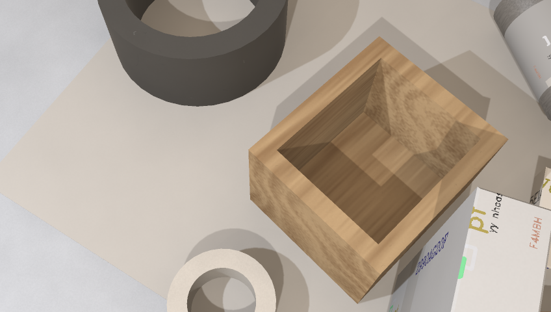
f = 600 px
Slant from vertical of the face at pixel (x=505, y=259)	90 deg
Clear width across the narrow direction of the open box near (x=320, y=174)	5.9 centimetres
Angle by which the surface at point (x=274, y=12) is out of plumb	90 deg
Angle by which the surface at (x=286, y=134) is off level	0 deg
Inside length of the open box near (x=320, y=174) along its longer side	7.0 centimetres
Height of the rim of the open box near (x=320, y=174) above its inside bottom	5.3 centimetres
